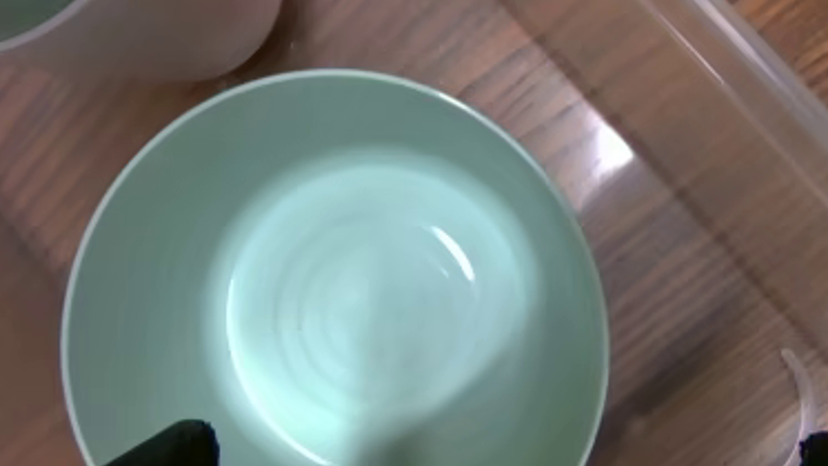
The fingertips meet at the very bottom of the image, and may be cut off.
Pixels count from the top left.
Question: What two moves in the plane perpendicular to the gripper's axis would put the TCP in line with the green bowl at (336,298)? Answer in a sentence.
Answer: Shift 0.052 m to the left and 0.048 m down.

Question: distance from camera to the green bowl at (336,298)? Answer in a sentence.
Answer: It's 0.215 m away.

